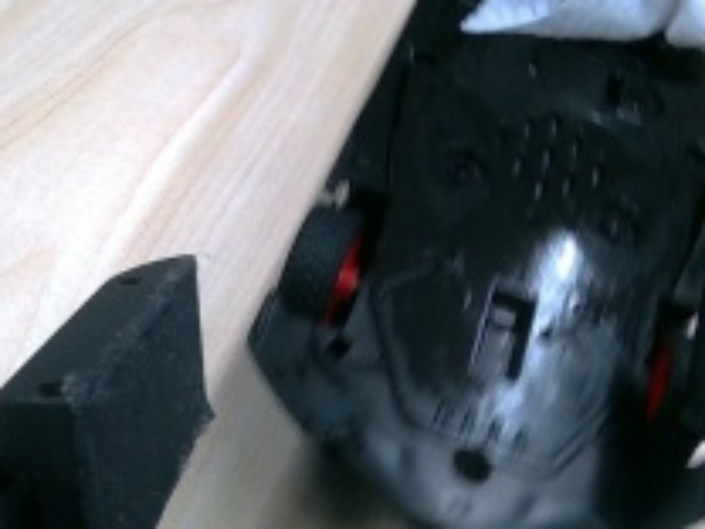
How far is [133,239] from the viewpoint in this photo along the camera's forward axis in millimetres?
152

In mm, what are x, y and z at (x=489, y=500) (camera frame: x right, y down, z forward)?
(16, 27, 84)

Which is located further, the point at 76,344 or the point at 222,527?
the point at 222,527

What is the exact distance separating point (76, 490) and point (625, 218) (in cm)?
8.0

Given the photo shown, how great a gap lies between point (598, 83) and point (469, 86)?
28 mm

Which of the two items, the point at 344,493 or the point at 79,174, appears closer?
the point at 344,493

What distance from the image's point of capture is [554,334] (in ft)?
0.313

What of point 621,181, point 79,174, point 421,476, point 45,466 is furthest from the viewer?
point 79,174

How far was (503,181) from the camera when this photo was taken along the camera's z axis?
0.106 meters

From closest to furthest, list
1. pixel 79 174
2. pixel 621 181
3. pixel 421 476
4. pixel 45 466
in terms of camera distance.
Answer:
1. pixel 45 466
2. pixel 421 476
3. pixel 621 181
4. pixel 79 174

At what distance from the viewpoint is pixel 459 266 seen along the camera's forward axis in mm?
99

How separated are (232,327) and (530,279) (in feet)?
0.211

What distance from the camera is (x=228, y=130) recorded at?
0.560ft

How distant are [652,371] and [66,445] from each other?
7.1 cm

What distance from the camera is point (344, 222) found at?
10.0 cm

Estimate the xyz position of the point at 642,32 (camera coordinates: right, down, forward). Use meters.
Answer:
(0.054, -0.043, 0.133)

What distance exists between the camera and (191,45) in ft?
0.612

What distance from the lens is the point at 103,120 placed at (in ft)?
0.558

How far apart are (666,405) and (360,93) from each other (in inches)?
4.43

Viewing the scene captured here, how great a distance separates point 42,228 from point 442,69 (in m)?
0.088

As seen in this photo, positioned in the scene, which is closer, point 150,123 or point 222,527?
point 222,527

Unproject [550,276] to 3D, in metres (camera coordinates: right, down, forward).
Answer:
(0.027, 0.002, 0.099)

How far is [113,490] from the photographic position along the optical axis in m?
0.068
